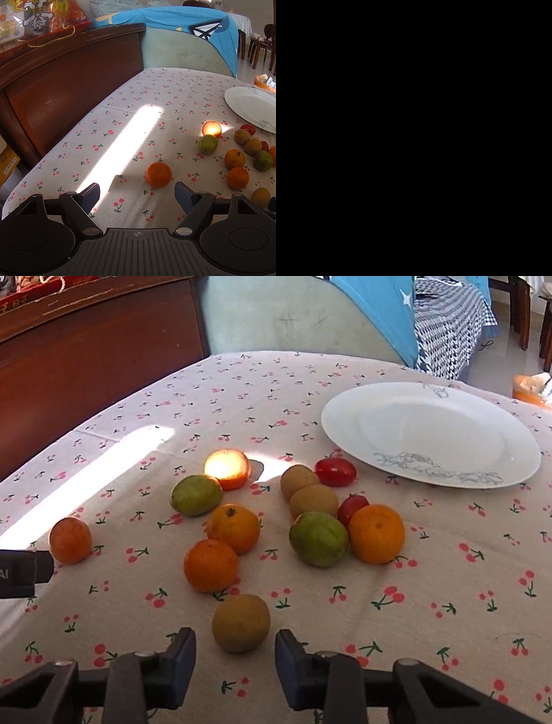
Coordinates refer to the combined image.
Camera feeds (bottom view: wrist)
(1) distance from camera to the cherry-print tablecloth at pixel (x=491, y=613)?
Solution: 174mm
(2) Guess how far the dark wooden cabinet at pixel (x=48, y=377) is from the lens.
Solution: 362mm
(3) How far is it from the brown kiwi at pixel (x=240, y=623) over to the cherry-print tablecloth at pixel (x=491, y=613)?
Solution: 135mm
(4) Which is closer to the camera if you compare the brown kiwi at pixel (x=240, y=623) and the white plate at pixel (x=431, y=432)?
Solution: the brown kiwi
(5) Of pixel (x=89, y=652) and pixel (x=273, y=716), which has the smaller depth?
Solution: pixel (x=273, y=716)
